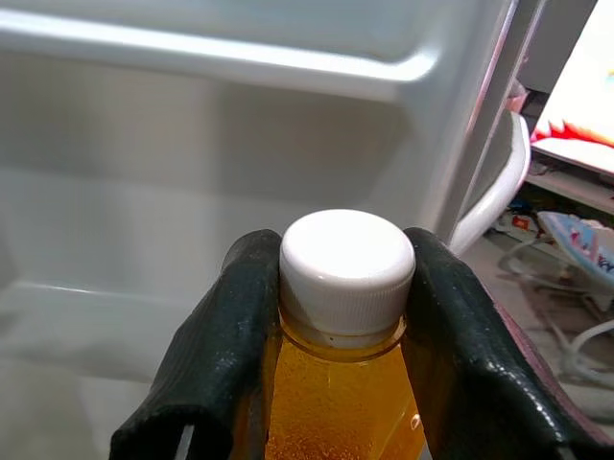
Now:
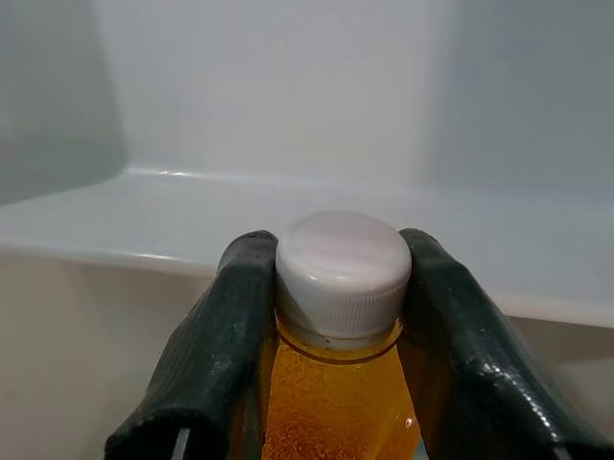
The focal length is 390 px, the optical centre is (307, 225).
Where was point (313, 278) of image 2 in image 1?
moved
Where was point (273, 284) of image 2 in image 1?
on the gripper
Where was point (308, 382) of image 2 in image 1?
moved
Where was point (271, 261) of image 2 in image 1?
on the gripper
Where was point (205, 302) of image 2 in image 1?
on the gripper
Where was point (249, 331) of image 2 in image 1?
on the gripper
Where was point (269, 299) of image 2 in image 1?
on the gripper
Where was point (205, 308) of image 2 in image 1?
on the gripper
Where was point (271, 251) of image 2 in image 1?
on the gripper
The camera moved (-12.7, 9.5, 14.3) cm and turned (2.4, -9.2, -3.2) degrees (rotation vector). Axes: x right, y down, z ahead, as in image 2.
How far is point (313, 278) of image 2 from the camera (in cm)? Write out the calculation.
Match in image 1: it moved, so can't triangulate
Estimated depth: about 7.1 cm
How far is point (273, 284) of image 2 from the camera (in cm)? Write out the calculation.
Match in image 1: it moves with the camera, so can't triangulate
Estimated depth: about 7.6 cm
